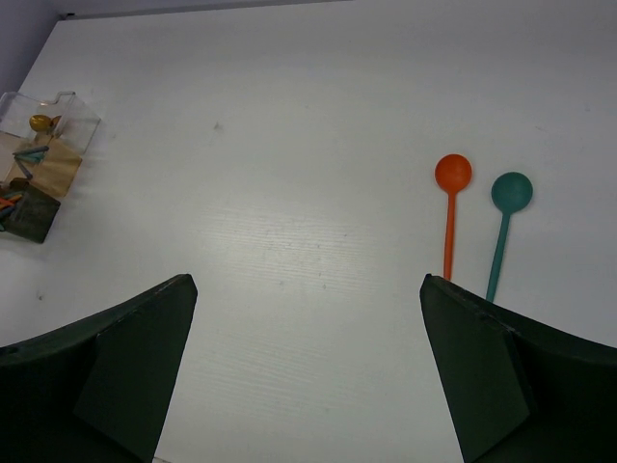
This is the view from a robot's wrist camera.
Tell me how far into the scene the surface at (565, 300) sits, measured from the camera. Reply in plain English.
The surface at (565, 300) is at a depth of 37.5 centimetres.

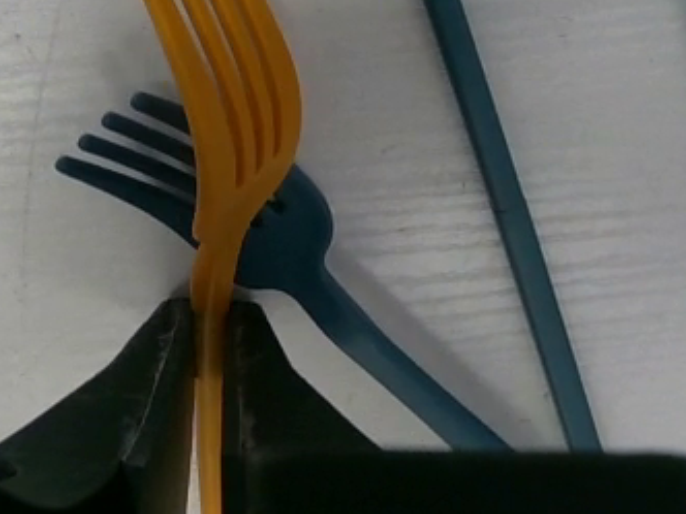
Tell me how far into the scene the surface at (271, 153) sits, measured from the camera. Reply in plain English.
The surface at (271, 153) is at a depth of 12.0 centimetres.

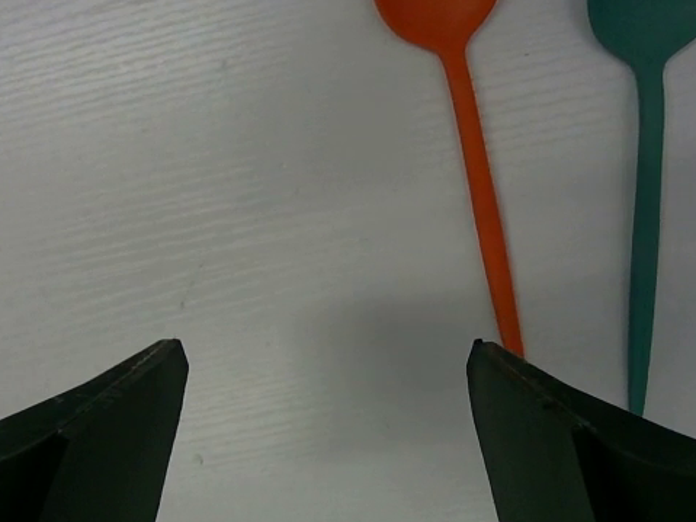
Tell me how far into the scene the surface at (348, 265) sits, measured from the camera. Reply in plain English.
The surface at (348, 265) is at a depth of 21.0 centimetres.

